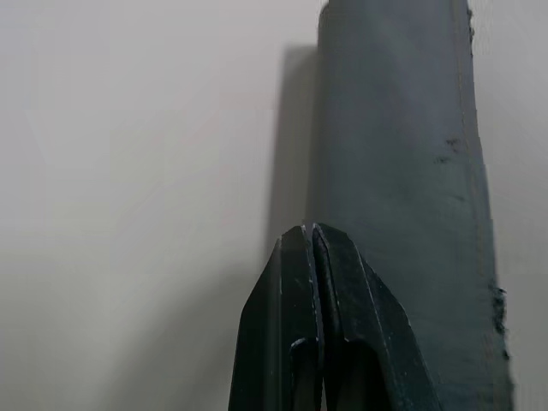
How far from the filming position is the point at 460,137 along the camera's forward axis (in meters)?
0.12

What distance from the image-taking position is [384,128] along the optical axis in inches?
4.25

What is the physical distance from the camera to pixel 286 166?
0.13 m

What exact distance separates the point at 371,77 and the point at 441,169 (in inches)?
1.53

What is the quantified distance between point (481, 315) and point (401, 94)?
7.2cm

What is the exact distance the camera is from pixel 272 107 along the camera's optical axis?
5.51 inches

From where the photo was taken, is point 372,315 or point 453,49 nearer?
point 372,315

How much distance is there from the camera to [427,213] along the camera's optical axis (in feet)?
0.33

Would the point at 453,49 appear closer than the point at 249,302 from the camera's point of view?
No

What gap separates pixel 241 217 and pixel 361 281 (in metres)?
0.07

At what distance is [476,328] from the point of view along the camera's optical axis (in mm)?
89

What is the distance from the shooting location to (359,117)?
11.0 centimetres

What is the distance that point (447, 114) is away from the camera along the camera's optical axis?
11.8 cm

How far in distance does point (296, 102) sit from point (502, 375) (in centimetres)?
11.4

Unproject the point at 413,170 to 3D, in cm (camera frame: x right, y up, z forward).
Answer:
(4.3, 1.1, 10.5)

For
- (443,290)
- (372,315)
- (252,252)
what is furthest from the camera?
(252,252)

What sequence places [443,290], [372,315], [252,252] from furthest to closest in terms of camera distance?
1. [252,252]
2. [443,290]
3. [372,315]

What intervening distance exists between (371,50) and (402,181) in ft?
0.17

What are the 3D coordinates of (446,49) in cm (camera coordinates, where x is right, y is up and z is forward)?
(6.4, 5.9, 12.5)

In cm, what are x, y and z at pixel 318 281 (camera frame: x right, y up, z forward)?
(0.9, -1.6, 7.2)

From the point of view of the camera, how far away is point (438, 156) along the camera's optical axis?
109 mm

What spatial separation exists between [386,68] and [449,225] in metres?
0.06

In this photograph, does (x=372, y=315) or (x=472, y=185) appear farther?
(x=472, y=185)
